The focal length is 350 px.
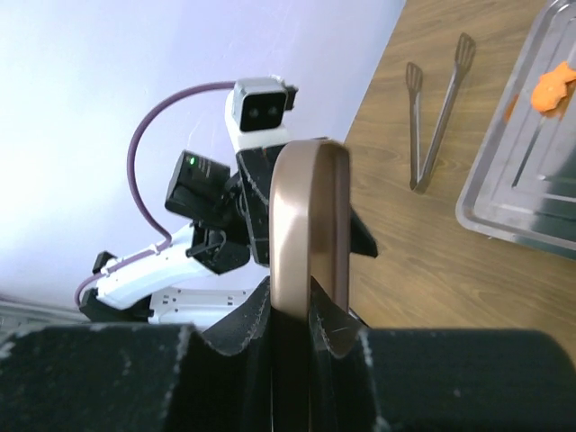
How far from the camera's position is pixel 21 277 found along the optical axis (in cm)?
75.5

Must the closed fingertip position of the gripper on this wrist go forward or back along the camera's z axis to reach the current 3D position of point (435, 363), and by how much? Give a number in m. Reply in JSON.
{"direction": "back", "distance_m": 0.109}

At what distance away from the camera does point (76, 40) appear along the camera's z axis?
25.63 inches

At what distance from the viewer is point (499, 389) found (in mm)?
30

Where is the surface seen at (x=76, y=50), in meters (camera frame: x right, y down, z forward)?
(-0.407, -0.316, 0.657)

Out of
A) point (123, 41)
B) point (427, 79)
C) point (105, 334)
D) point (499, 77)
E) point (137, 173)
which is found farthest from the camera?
point (137, 173)

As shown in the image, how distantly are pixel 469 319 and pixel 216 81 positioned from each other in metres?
0.815

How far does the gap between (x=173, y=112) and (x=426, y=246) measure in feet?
1.901

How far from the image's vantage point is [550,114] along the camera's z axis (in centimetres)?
42.4

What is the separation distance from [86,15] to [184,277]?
1.750 feet

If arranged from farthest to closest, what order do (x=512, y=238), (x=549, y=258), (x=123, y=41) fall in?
(x=123, y=41) > (x=512, y=238) > (x=549, y=258)

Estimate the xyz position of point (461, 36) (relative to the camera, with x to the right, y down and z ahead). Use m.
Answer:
(0.279, -0.300, 0.575)

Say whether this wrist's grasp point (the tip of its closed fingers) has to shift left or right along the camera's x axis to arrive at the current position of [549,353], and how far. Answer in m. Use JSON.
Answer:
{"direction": "right", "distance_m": 0.026}

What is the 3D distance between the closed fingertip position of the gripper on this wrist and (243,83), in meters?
0.214

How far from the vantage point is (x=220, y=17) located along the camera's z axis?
725mm

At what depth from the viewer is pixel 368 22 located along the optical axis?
0.847 meters

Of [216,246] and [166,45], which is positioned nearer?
[216,246]

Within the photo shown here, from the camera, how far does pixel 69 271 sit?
787 millimetres

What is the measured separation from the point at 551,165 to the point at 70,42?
80.2cm

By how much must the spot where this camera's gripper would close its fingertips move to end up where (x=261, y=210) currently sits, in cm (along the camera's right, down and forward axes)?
(-2.5, -2.3, 14.9)

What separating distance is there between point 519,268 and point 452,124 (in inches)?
9.90

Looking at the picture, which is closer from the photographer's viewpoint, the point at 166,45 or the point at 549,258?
the point at 549,258

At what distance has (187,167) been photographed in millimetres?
364

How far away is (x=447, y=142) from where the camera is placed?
1.804ft

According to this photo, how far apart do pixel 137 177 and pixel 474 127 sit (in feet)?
2.185

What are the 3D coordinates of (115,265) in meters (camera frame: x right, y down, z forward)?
(-0.257, 0.070, 0.509)

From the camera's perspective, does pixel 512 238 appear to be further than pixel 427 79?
No
